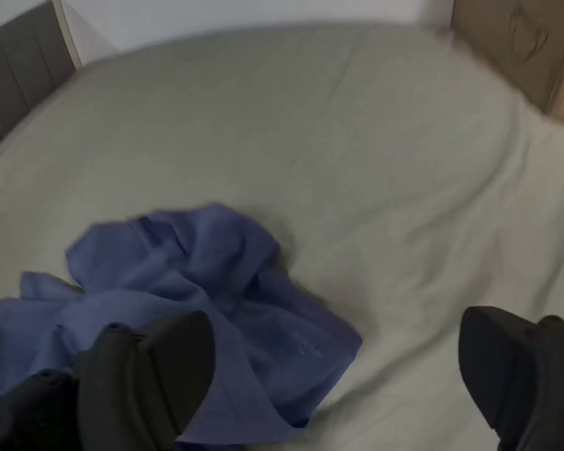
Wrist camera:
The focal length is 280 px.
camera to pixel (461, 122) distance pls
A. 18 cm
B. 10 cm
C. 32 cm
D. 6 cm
C
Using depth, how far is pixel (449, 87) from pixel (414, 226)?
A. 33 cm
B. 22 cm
A
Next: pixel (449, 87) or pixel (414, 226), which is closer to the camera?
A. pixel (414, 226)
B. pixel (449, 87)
A
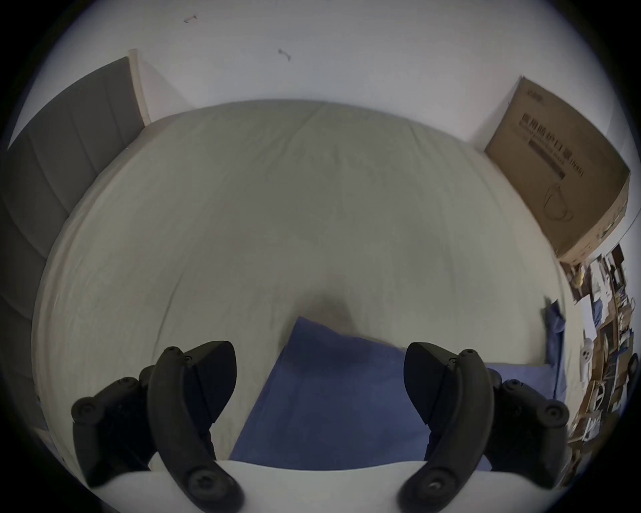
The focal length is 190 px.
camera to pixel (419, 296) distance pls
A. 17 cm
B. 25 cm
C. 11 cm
A
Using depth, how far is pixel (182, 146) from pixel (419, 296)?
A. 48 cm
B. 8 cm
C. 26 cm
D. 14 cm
A
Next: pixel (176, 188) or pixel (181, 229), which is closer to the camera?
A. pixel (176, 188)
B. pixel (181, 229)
B
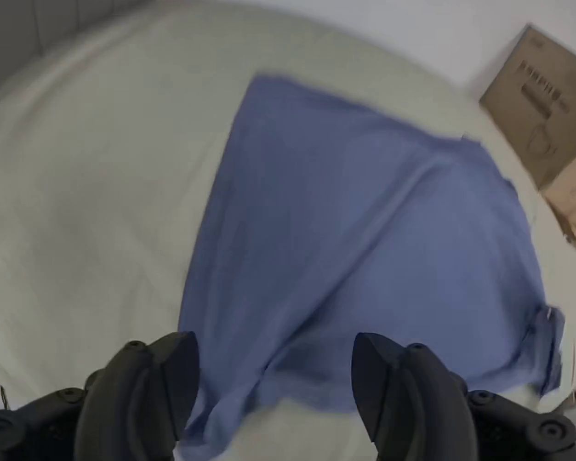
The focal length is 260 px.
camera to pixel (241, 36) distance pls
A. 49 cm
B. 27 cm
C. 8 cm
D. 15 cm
A
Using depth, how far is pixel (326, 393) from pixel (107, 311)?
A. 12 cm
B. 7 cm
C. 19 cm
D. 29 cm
C
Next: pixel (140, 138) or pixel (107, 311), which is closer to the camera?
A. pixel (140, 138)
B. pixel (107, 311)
B
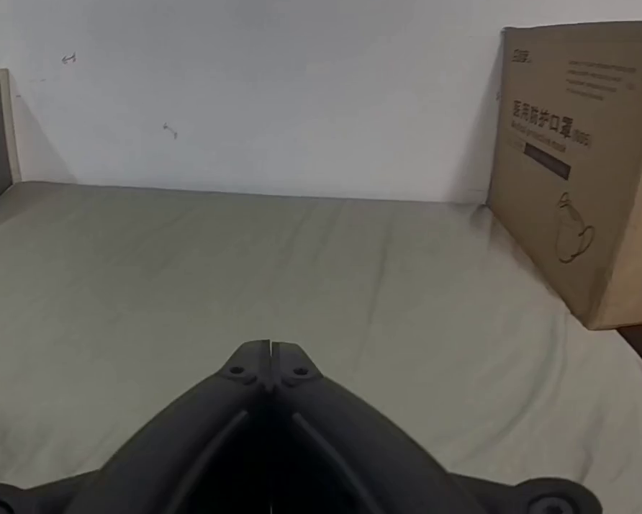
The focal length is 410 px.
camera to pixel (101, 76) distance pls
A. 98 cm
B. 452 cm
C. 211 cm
A
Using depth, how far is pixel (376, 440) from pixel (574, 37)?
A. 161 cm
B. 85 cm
B
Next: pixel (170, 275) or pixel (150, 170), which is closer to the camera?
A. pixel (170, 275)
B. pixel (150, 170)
A
